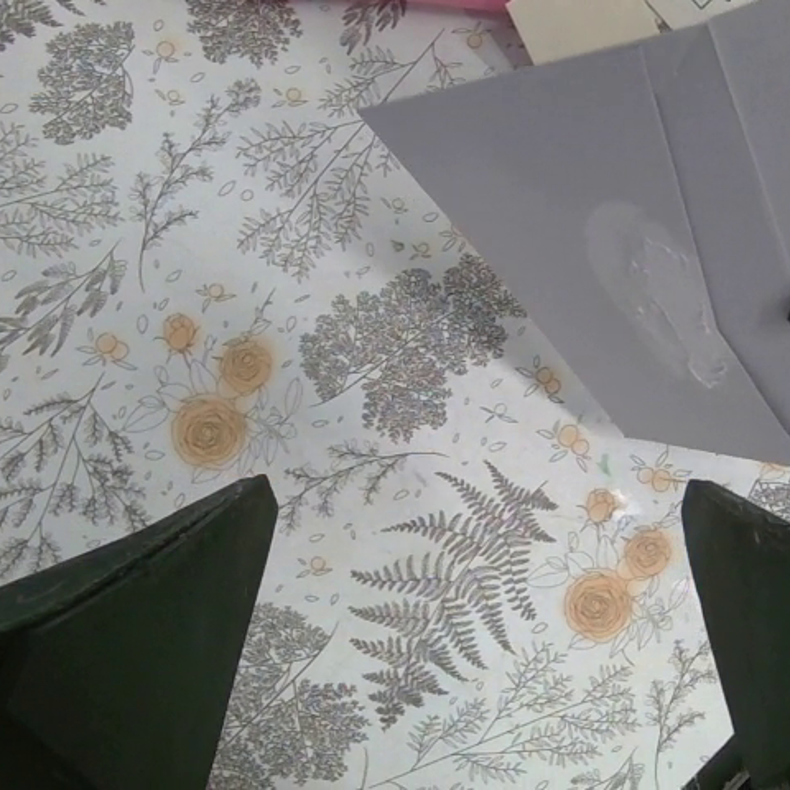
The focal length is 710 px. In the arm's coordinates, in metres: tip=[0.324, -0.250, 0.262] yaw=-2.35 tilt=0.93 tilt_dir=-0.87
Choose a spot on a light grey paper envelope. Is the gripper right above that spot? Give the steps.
Light grey paper envelope: at (660, 171)
Spot straight below the gripper: (424, 461)
Error right in the image ≈ 0.051 m
Error up in the image ≈ 0.080 m
Image right, in the arm's axes = (cos(yaw), sin(yaw)) = (cos(-2.35), sin(-2.35)) = (-0.703, -0.711)
Image up, in the arm's axes = (-sin(yaw), cos(yaw)) = (0.711, -0.703)
Move = error right × image right + error up × image up = 0.051 × (-0.703, -0.711) + 0.080 × (0.711, -0.703) = (0.021, -0.093) m
Goal = tip + move = (0.324, -0.250) + (0.021, -0.093) = (0.345, -0.343) m
Distance to move = √(0.021² + (-0.093)²) = 0.095 m
Lined up (within 0.02 m)? 0.095 ≥ 0.02, so no
